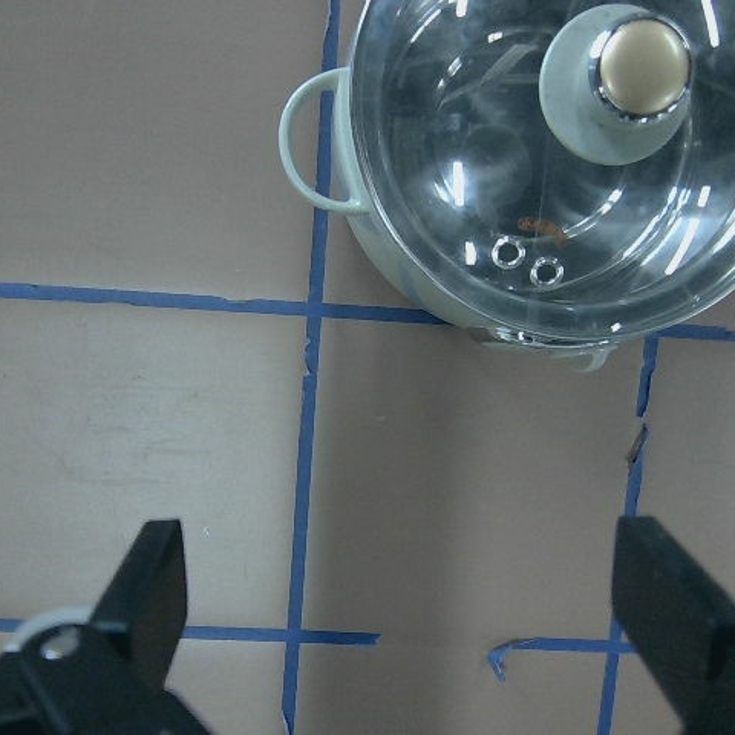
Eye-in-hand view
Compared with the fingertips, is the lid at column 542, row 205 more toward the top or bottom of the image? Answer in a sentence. The lid at column 542, row 205 is nearer the top of the image than the fingertips.
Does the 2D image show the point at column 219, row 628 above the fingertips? No.
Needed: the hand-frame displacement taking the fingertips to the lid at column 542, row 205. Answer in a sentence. The arm brings its fingertips to the lid at column 542, row 205 by translating the gripper 99 mm right, 76 mm up and 293 mm forward.
